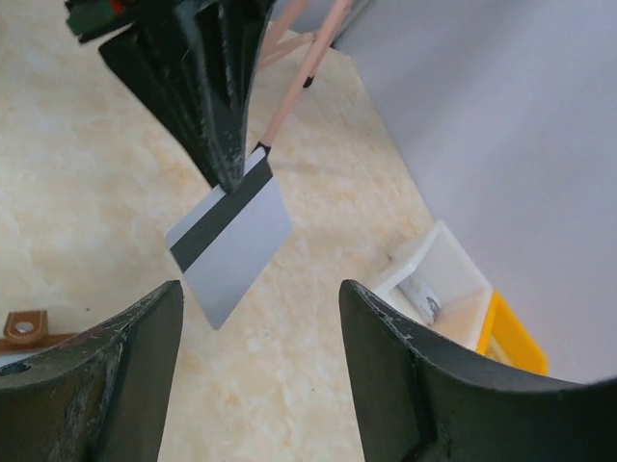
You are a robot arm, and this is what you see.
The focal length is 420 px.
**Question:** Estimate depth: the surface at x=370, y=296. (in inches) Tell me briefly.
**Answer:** The surface at x=370, y=296 is at a depth of 5.0 inches.

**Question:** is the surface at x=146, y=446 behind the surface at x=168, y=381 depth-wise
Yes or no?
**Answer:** no

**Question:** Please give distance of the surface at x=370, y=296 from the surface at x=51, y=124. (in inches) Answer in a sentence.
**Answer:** A straight line from the surface at x=370, y=296 to the surface at x=51, y=124 would be 13.7 inches long.

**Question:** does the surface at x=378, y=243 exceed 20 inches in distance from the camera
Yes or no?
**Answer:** yes

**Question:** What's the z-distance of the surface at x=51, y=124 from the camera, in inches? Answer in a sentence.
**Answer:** The picture puts the surface at x=51, y=124 at a depth of 13.7 inches.

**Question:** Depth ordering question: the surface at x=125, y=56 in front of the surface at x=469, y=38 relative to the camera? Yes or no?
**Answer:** yes

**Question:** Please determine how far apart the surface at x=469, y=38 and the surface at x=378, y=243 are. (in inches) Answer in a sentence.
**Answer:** The surface at x=378, y=243 lies at a distance from the surface at x=469, y=38 of about 15.6 inches.

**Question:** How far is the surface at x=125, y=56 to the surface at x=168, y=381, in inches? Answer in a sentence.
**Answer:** A straight line from the surface at x=125, y=56 to the surface at x=168, y=381 would be 4.9 inches long.

